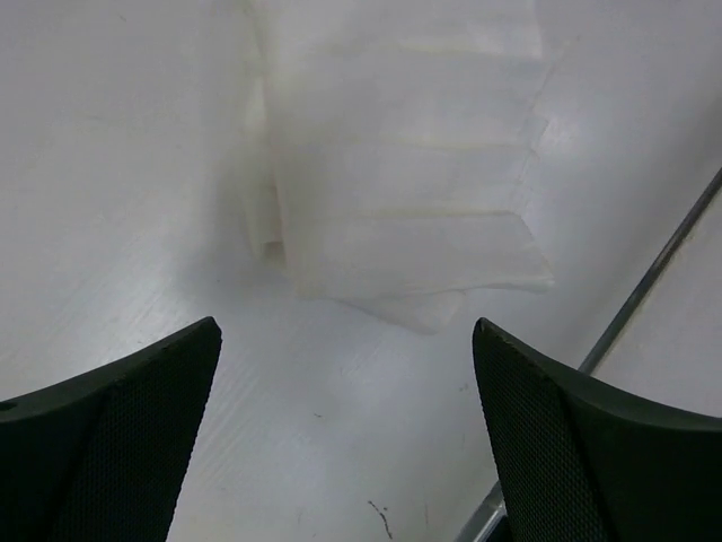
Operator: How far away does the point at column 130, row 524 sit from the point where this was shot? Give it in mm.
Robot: 92 millimeters.
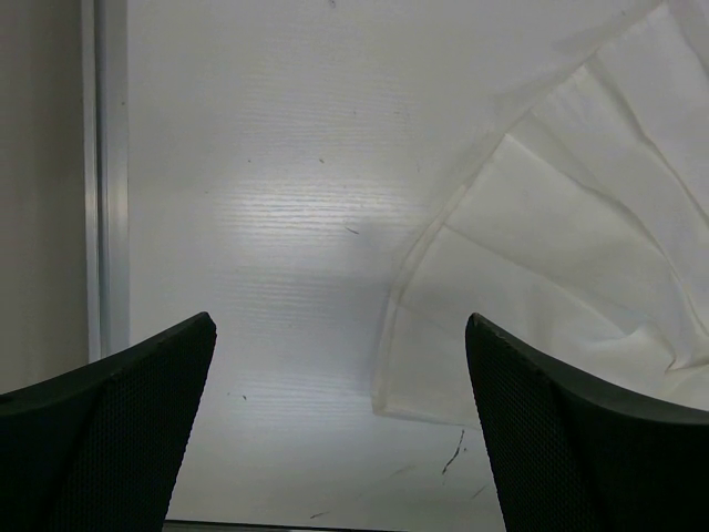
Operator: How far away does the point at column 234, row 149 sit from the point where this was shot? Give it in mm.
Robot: 331 millimeters.
